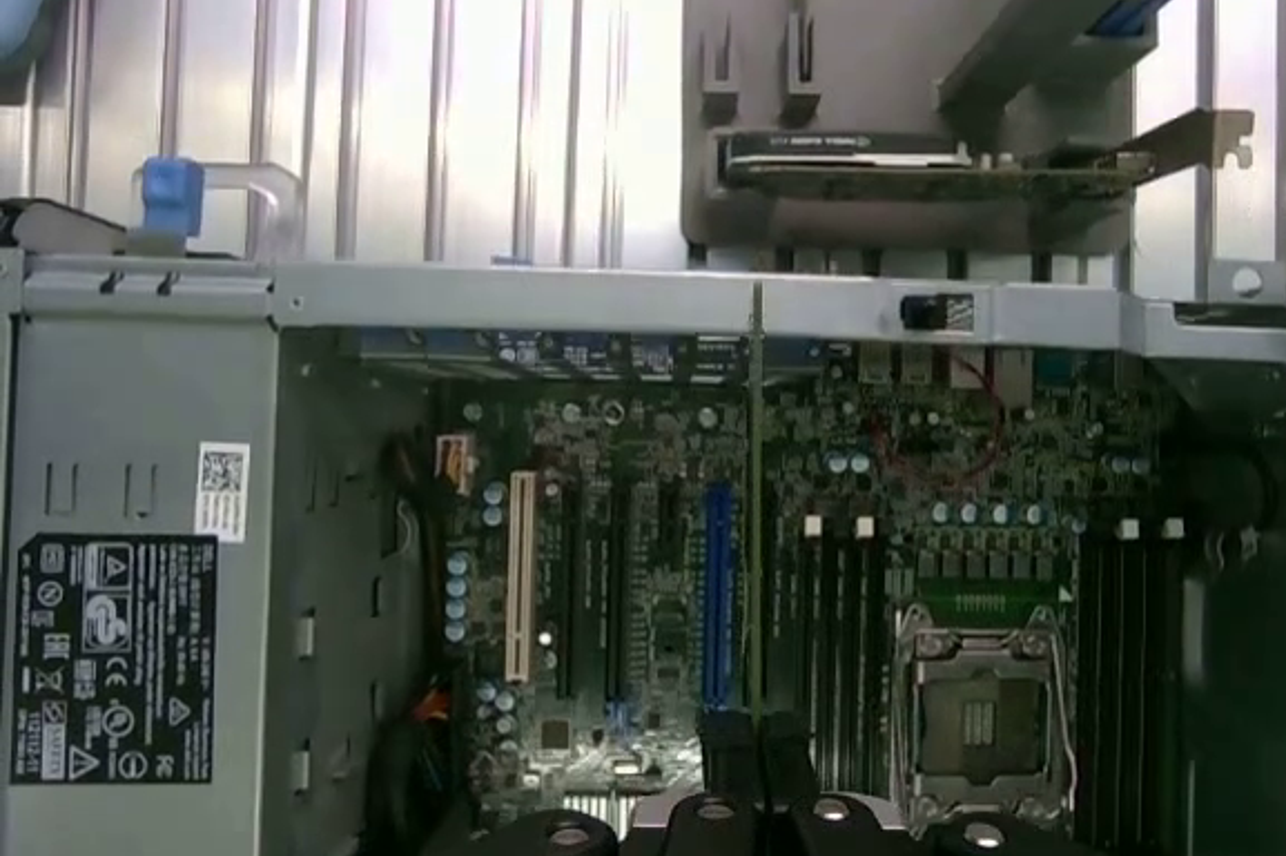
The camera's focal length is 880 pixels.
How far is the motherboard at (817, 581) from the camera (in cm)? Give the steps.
True span: about 27.2 cm
Edge pixels: (446, 581), (1079, 581)
Span in pixels = 1079 - 446 = 633 px
Distance from the camera = focal length * true span / span in pixels = 880 * 27.2 / 633 = 37.8 cm
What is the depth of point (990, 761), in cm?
37.6
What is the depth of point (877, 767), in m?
0.375
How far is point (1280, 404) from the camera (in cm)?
29.2
